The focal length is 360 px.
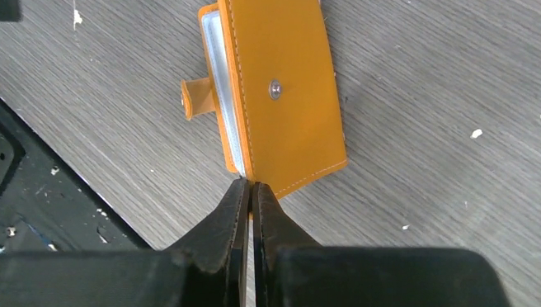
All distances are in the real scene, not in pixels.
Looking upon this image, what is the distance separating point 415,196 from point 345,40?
95 mm

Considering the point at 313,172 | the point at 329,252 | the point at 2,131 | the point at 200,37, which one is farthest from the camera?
the point at 2,131

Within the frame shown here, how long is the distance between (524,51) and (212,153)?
181 mm

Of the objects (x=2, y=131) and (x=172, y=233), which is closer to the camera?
(x=172, y=233)

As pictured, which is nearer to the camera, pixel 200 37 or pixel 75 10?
pixel 200 37

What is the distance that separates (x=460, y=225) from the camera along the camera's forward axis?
194 millimetres

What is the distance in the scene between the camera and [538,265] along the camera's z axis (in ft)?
0.61

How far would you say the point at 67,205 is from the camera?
0.911 feet

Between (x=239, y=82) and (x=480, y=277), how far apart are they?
0.11 meters

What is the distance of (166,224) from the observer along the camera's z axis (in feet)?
0.83

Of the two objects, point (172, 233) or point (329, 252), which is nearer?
point (329, 252)

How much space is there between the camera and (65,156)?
0.28 metres

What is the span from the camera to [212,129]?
234 mm

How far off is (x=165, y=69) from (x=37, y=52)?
0.12 metres

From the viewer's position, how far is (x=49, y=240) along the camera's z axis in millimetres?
285

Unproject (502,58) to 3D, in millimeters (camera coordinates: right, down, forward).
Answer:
(116, -48, 181)

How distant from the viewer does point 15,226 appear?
29.2cm

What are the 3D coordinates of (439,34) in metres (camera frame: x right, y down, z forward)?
(0.088, -0.063, 0.189)

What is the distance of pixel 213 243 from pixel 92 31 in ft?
0.78

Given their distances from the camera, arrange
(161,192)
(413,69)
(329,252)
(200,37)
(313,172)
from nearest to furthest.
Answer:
(329,252) → (313,172) → (413,69) → (200,37) → (161,192)

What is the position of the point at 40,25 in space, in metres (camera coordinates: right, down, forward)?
(-0.181, -0.100, 0.271)

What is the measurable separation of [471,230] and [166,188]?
0.623 ft

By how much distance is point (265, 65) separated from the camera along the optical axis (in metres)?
0.14
